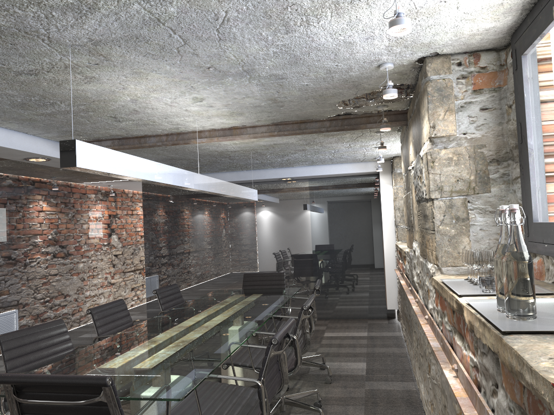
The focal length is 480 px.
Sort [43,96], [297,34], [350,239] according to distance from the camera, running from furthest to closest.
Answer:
[350,239] > [43,96] > [297,34]

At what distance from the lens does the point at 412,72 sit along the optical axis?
8.57ft

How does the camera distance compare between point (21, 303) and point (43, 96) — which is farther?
point (21, 303)

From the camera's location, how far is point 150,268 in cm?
736

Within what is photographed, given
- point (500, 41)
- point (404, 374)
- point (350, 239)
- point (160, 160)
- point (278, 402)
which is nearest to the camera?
point (500, 41)

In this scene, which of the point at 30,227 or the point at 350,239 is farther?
the point at 350,239

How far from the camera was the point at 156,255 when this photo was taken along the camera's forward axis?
7344 mm

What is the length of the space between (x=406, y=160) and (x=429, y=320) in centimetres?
166

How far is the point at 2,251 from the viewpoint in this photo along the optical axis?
4556mm

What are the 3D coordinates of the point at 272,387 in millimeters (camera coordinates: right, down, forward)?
(-23, 914, 2438)

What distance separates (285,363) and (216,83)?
1614 mm

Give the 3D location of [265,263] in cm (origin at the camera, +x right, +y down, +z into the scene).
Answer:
(-17, 83, 701)

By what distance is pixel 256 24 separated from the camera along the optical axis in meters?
1.90

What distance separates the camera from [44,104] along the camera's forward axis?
288 centimetres

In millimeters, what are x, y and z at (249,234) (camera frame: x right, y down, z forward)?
(-403, 403, 7071)

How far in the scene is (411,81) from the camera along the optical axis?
2784 mm

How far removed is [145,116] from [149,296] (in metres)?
4.62

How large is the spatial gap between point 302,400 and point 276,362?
1246mm

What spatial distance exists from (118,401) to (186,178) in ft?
5.31

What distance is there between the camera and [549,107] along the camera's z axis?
1.83m

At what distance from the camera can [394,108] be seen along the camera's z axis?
3431 millimetres

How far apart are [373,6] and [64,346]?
101 inches

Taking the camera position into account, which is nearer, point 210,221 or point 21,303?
point 21,303
